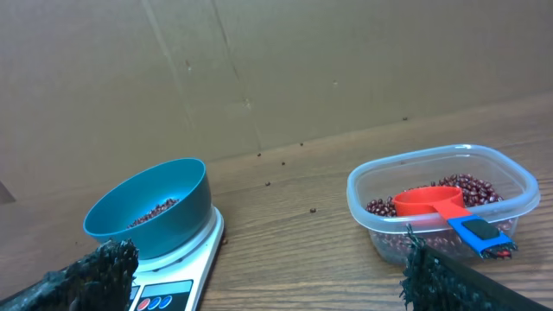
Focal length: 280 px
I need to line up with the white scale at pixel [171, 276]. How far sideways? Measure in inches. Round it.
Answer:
Left 5 inches.
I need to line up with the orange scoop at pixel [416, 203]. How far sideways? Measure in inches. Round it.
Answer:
Right 5 inches.
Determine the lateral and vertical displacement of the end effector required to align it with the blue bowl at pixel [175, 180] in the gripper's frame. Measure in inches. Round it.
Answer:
Left 6 inches, down 6 inches.
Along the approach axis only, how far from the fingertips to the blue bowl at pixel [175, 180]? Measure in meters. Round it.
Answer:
About 0.32 meters.
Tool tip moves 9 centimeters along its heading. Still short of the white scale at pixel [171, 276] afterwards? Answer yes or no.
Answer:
Yes.
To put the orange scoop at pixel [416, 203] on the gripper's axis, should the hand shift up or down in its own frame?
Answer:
Down.
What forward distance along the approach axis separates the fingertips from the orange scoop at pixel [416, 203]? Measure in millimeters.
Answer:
About 151 millimeters.
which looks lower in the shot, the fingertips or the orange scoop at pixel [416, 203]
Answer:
The fingertips.
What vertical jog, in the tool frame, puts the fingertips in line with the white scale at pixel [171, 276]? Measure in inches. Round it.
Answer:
Down 8 inches.
